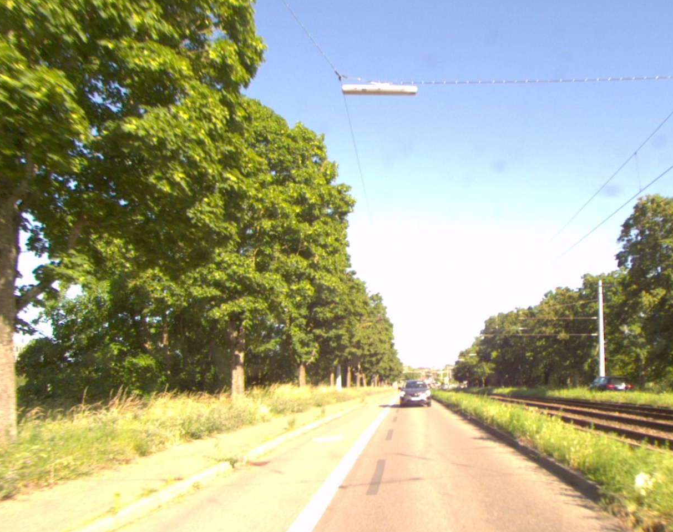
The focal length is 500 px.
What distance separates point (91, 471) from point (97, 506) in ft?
5.85

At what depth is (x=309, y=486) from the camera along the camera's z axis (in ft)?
25.0

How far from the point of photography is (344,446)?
39.5ft

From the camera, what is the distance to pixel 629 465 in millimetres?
6178

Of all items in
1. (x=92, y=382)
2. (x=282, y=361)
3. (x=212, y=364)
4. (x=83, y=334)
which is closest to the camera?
(x=92, y=382)

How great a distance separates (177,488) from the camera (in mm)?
7370

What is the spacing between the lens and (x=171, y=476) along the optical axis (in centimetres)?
841

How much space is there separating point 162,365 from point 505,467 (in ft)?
66.1

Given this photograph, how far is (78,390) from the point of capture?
20564mm

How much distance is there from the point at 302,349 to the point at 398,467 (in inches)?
876

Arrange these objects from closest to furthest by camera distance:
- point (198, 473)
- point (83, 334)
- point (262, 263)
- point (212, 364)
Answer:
point (198, 473), point (262, 263), point (83, 334), point (212, 364)

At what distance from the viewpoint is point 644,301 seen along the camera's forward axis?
28348 mm

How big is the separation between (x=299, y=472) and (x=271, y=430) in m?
6.88

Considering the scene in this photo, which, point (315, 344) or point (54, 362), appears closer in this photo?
point (54, 362)

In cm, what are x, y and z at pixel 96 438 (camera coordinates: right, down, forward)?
(-427, 314, 931)

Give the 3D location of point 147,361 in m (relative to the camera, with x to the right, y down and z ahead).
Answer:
(-8.41, 4.47, 23.92)

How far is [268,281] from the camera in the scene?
17.3 m

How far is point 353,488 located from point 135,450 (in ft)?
16.0

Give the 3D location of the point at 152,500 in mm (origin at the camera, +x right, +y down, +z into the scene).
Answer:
(-2464, 3159, 6699)

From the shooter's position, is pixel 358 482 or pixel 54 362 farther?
pixel 54 362

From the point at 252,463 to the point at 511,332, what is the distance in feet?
230

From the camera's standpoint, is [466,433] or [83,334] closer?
[466,433]

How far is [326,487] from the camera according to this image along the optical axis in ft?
24.1
